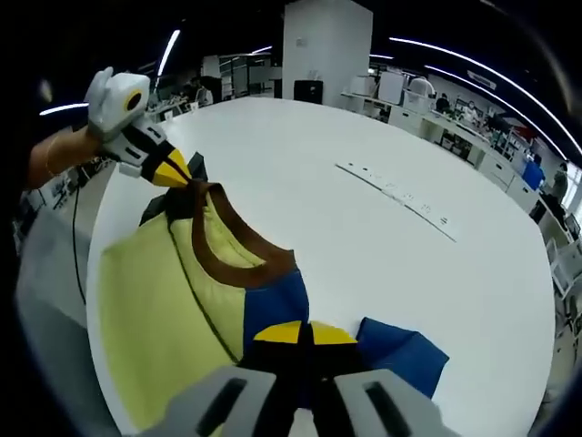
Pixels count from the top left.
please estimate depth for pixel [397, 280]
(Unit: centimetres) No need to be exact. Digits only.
21
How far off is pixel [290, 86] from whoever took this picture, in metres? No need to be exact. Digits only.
2.33
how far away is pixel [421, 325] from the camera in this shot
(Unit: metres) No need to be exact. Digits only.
0.17
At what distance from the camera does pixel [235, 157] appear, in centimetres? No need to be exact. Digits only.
43
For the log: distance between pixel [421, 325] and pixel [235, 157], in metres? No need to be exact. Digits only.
0.49
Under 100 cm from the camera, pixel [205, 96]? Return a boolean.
False
